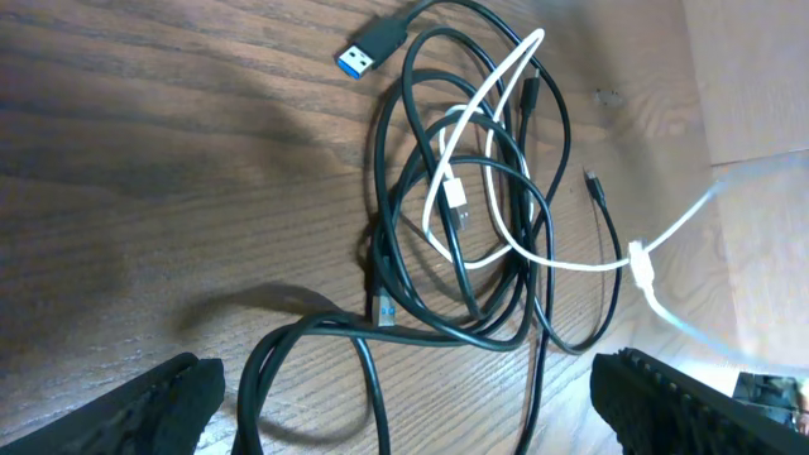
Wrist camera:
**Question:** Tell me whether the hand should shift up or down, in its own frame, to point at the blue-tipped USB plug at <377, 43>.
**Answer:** up

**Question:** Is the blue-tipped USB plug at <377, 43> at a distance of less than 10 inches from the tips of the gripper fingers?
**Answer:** yes

